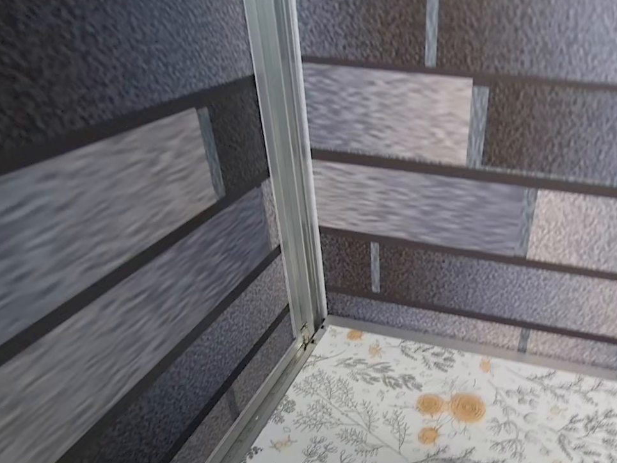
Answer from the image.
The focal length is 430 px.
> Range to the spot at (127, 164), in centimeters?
36 centimeters
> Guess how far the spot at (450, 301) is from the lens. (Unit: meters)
0.52 meters
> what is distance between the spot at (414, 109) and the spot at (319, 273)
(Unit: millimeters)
241 millimeters
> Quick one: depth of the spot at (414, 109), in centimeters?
45 centimeters
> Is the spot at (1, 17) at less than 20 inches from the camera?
yep
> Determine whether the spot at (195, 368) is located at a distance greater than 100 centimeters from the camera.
nope
